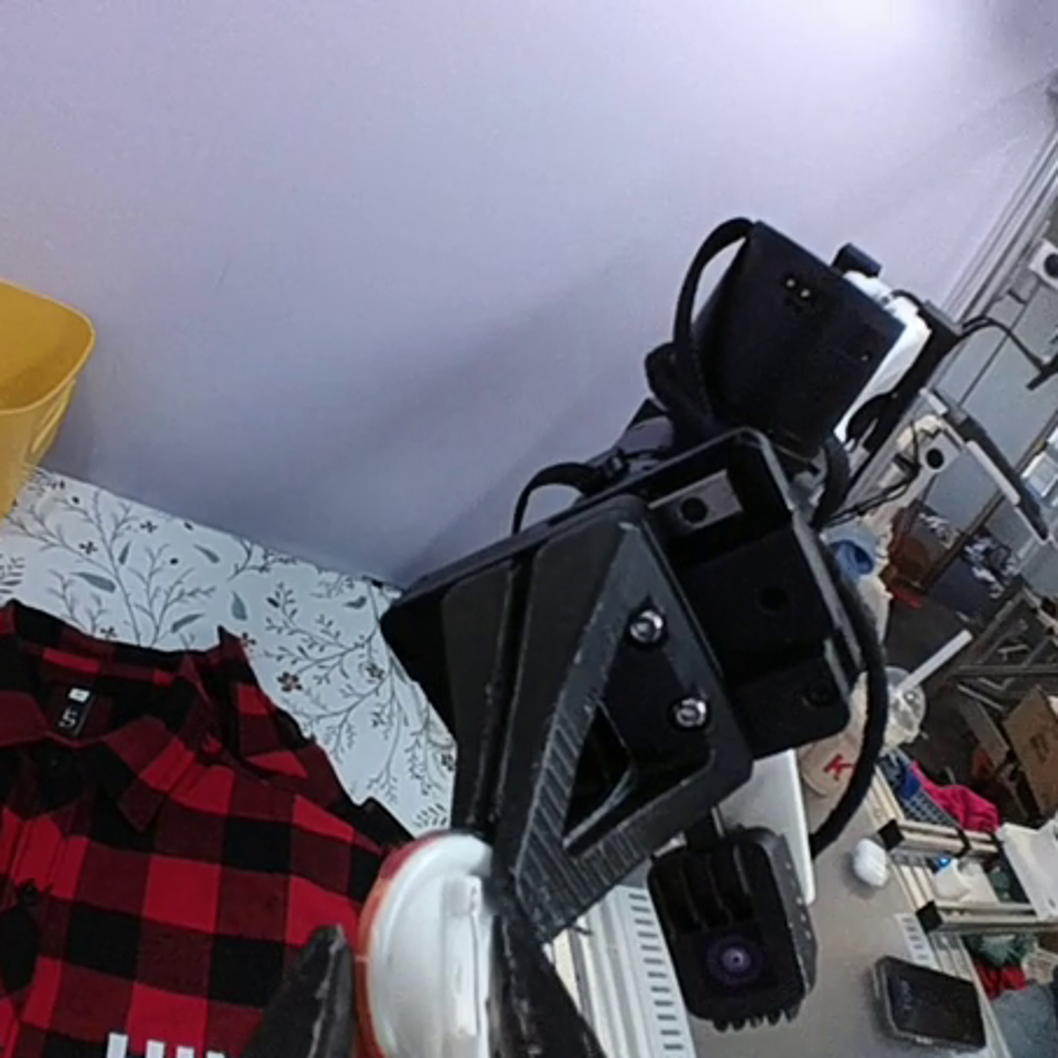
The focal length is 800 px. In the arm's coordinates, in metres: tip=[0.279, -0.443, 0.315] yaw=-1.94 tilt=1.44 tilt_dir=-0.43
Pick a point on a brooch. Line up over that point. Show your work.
Brooch: at (433, 968)
Spot straight below the gripper: (423, 952)
Error right in the image ≈ 0.003 m
Error up in the image ≈ -0.001 m
Image right, in the arm's axes = (cos(yaw), sin(yaw)) = (cos(-1.94), sin(-1.94)) = (-0.361, -0.933)
Image up, in the arm's axes = (-sin(yaw), cos(yaw)) = (0.933, -0.361)
Move = error right × image right + error up × image up = 0.003 × (-0.361, -0.933) + (-0.001) × (0.933, -0.361) = (-0.002, -0.002) m
Goal = tip + move = (0.279, -0.443) + (-0.002, -0.002) = (0.277, -0.445) m
Distance to move = √((-0.002)² + (-0.002)²) = 0.003 m
Already lined up (within 0.02 m)? 0.003 < 0.02, so yes
